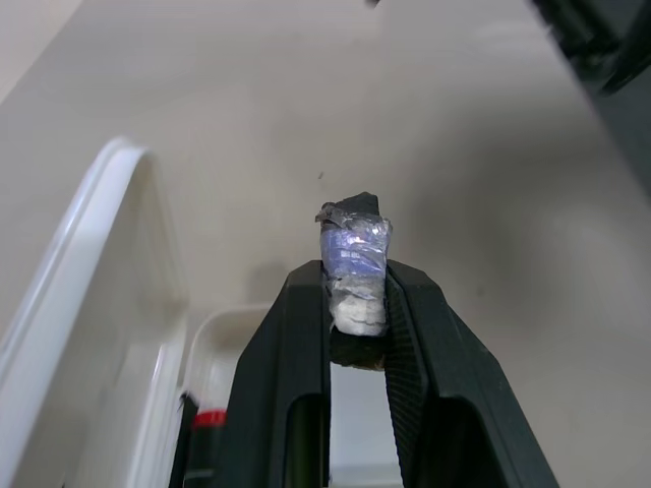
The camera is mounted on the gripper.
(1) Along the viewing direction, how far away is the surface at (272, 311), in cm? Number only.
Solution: 7.7
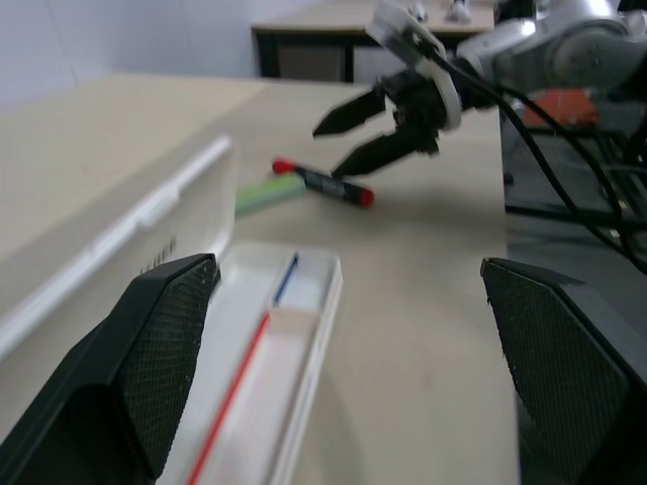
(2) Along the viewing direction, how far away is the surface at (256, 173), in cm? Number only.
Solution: 42.4
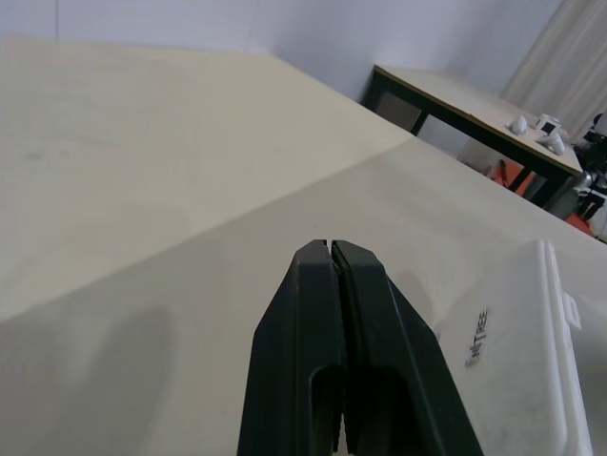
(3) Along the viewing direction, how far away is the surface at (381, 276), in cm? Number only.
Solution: 7.5
